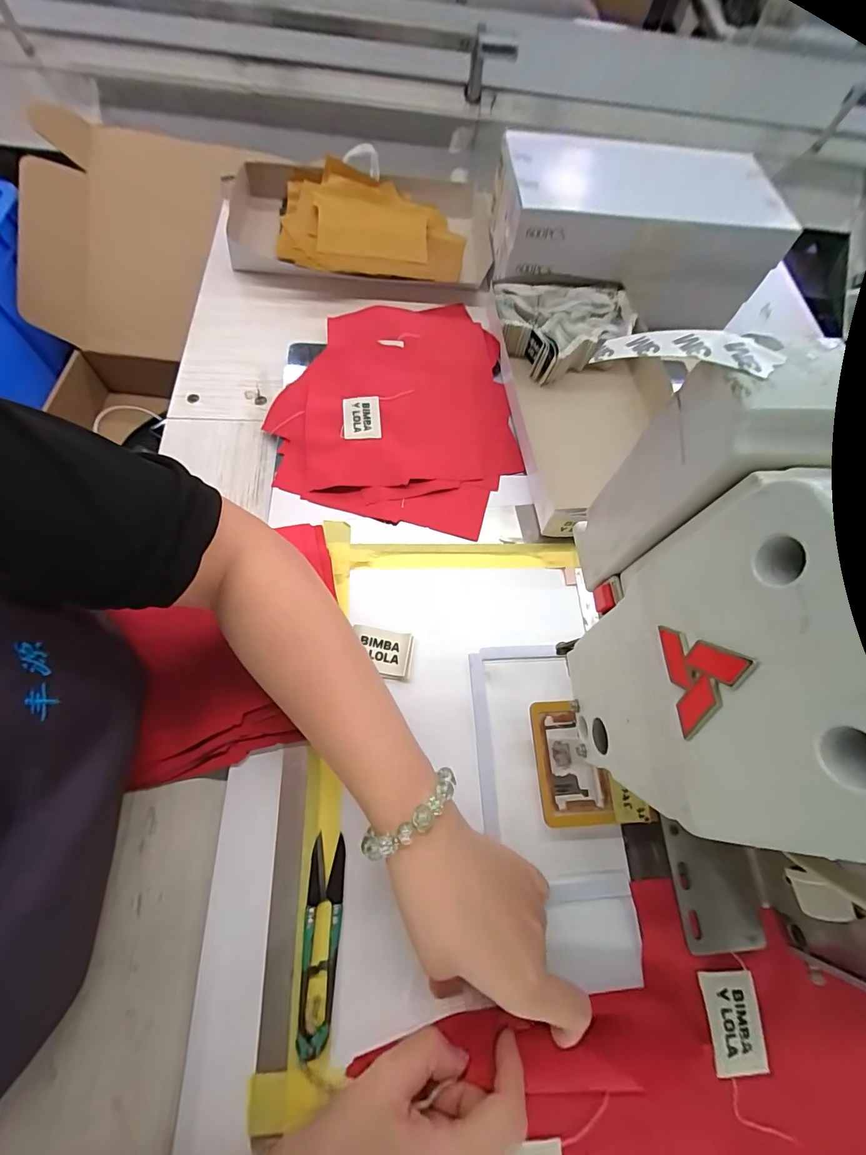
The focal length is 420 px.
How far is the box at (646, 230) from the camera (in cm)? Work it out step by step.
Edge pixels: (491, 208), (796, 239)
True size ~ 36.1 cm
Size in pixels = sqrt((796 - 491)**2 + (239 - 208)**2) = 307 px
Distance = focal length * true size / size in pixels = 420 * 36.1 / 307 = 49.4 cm
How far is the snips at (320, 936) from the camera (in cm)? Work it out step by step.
Edge pixels: (339, 834), (314, 1060)
True size ~ 14.0 cm
Size in pixels = sqrt((339 - 314)**2 + (1060 - 834)**2) = 227 px
Distance = focal length * true size / size in pixels = 420 * 14.0 / 227 = 25.9 cm
